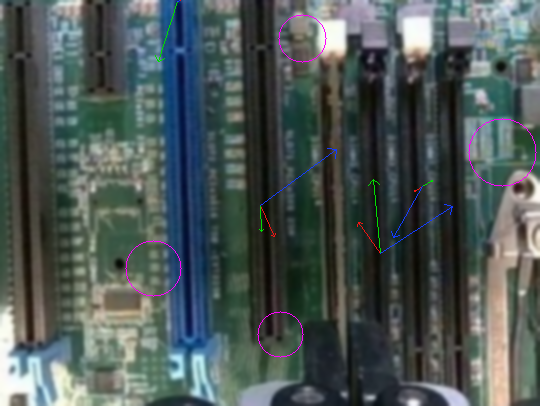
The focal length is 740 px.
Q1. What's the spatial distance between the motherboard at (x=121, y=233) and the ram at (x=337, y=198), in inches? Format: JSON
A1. {"value_in": 2.3}

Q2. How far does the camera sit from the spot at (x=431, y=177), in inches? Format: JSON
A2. {"value_in": 7.6}

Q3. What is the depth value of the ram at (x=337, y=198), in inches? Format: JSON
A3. {"value_in": 7.7}

